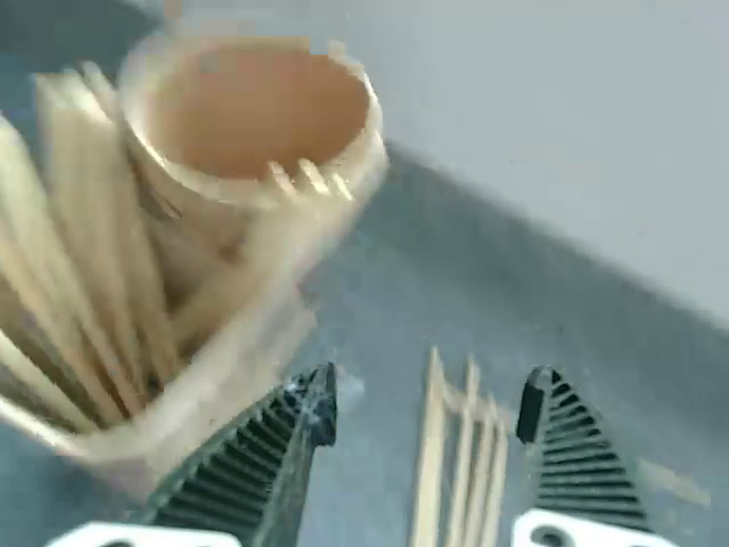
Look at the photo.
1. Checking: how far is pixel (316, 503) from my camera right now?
11.2 inches
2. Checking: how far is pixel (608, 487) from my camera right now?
3.3 inches
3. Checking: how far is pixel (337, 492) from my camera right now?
11.2 inches
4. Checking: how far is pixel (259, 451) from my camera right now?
3.7 inches
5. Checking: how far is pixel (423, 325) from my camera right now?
14.3 inches
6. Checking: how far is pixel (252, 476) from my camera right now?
3.5 inches
